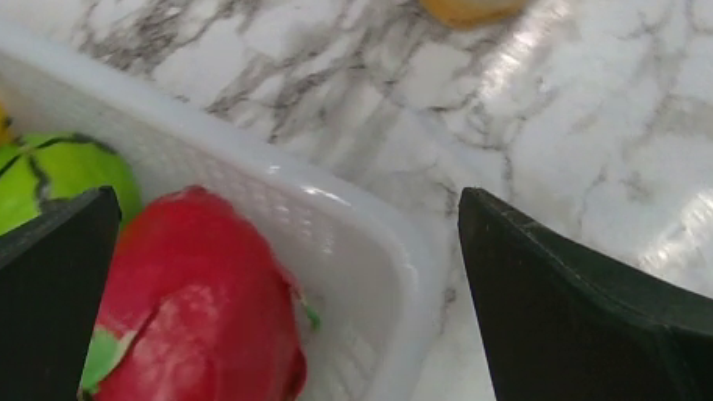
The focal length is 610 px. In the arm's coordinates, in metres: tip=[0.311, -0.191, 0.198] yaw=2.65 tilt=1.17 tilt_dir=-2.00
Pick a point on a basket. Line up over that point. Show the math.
Basket: pixel (367, 270)
Spot straight below the gripper: (328, 242)
Error right in the image ≈ 0.015 m
Error up in the image ≈ -0.010 m
Image right, in the arm's axes = (cos(yaw), sin(yaw)) = (cos(2.65), sin(2.65)) = (-0.882, 0.472)
Image up, in the arm's axes = (-sin(yaw), cos(yaw)) = (-0.472, -0.882)
Move = error right × image right + error up × image up = 0.015 × (-0.882, 0.472) + (-0.010) × (-0.472, -0.882) = (-0.009, 0.016) m
New position = tip + move = (0.311, -0.191) + (-0.009, 0.016) = (0.302, -0.175) m
Distance to move = √((-0.009)² + 0.016²) = 0.018 m
Lined up before moving (within 0.02 m)? 0.018 < 0.02, so yes
